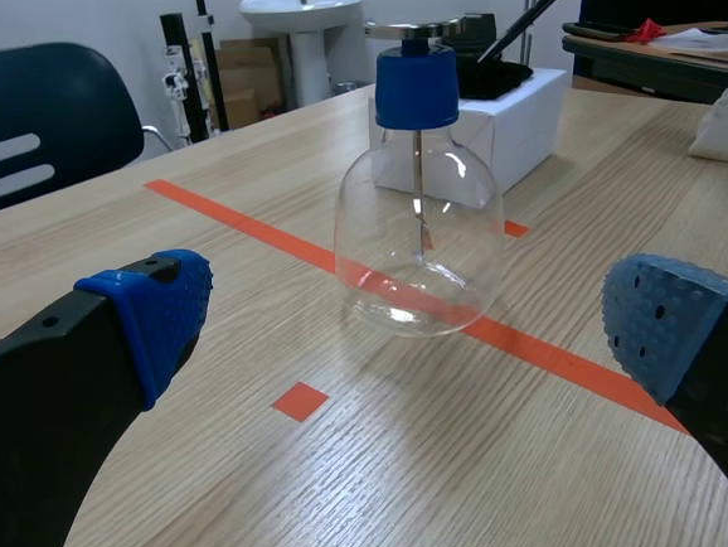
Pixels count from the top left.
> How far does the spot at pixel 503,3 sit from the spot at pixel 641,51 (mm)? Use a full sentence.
The spot at pixel 503,3 lies at a distance from the spot at pixel 641,51 of about 1910 millimetres.
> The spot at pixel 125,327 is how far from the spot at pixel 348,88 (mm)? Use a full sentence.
The spot at pixel 348,88 and the spot at pixel 125,327 are 2730 millimetres apart.
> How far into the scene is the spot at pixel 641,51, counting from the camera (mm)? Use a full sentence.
The spot at pixel 641,51 appears at a camera distance of 877 millimetres.
